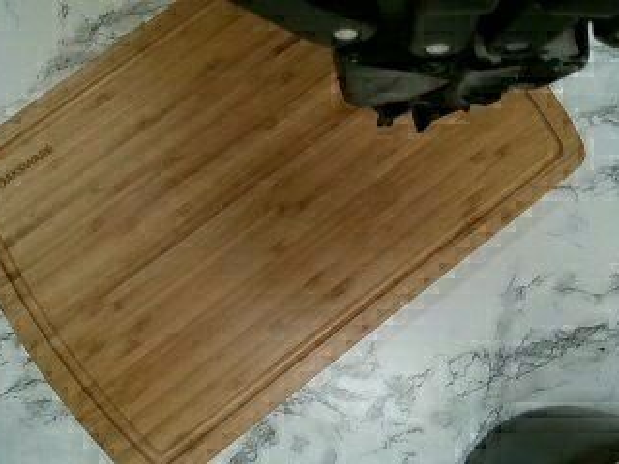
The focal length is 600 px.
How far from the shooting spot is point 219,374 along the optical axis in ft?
1.367

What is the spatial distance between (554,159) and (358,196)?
146 millimetres

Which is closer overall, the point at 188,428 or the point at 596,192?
the point at 188,428

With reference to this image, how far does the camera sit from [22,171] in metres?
0.450

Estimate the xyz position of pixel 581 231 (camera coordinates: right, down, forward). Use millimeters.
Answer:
(200, -1, 445)

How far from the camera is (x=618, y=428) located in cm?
40.8

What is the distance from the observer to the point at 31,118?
46.2 centimetres

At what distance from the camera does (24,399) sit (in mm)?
422

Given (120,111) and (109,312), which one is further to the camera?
(120,111)

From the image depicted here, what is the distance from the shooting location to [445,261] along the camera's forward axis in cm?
43.2

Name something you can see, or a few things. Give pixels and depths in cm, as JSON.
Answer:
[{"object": "cutting board", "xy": [250, 252], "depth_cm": 43.2}]

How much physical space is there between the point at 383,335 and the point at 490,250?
3.97 inches

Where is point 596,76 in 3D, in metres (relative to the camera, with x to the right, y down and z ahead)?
(0.224, -0.122, 0.470)

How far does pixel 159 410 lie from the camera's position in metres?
0.414

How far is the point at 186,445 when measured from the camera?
0.410 meters

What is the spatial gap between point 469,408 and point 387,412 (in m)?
0.057

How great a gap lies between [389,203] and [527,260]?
0.356 feet
